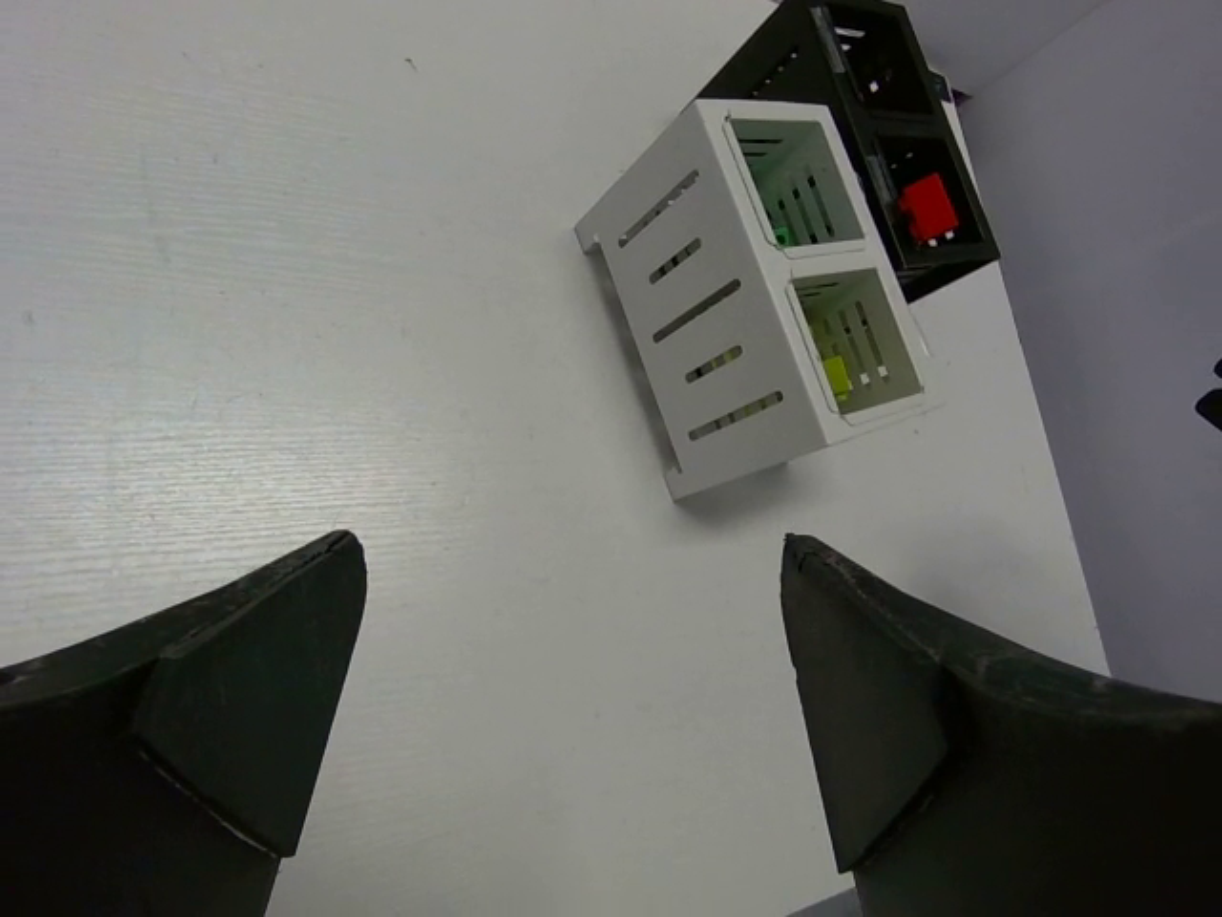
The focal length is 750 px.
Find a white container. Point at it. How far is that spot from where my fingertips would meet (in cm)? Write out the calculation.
Where the fingertips would meet: pixel (569, 550), depth ≈ 14.9 cm
White container: pixel (770, 319), depth ≈ 37.3 cm
Forward = object depth − fingertip depth = 37.3 − 14.9 = 22.4 cm
Right of the fingertips ≈ 9.2 cm
Down from the fingertips ≈ -8.9 cm
Total distance = √(forward² + right² + down²) = √(22.4² + 9.2² + (-8.9)²) = 25.8 cm
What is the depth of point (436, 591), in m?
0.383
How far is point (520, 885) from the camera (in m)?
0.368
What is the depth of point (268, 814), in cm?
10.7
